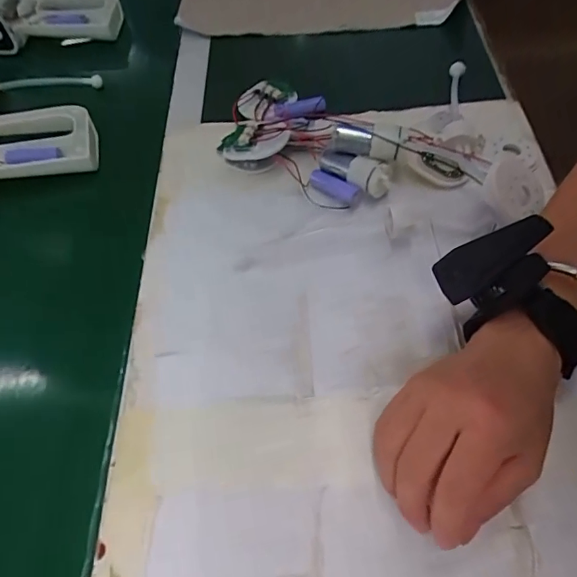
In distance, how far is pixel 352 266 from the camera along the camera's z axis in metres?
0.368

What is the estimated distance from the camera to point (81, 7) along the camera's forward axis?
0.607 m

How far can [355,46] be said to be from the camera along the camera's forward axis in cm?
53.4

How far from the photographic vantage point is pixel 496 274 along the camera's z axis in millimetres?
269

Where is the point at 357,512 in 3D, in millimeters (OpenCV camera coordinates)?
(40, 132, 281)

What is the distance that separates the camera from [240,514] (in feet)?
0.927

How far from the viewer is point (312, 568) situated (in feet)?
0.872

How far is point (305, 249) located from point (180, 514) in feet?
0.661

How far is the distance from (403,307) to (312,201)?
0.403ft

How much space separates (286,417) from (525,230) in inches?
7.39

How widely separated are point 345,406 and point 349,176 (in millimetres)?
191

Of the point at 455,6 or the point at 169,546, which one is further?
the point at 455,6

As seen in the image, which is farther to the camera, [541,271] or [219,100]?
[219,100]

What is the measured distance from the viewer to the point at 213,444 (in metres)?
0.301

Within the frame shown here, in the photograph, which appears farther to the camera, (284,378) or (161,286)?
(161,286)

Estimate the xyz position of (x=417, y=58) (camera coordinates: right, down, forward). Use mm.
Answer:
(147, -262, 548)

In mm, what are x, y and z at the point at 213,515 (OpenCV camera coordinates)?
(-44, 134, 283)

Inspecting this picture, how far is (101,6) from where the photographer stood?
612 mm

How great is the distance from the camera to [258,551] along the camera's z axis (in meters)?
0.272

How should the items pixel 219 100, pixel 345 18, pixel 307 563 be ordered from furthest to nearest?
1. pixel 345 18
2. pixel 219 100
3. pixel 307 563

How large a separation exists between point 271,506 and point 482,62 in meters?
0.542

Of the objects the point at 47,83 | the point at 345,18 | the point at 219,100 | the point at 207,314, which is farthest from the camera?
the point at 345,18

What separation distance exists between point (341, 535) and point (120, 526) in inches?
5.09
